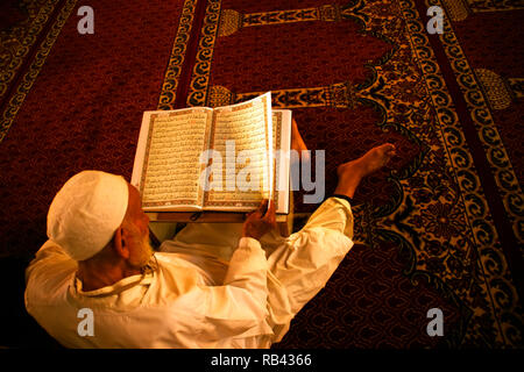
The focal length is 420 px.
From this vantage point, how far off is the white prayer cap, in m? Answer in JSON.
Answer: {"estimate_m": 0.95}
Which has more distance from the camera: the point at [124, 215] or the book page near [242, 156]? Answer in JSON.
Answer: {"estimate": "book page near [242, 156]"}
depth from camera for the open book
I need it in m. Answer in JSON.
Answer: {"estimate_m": 1.28}
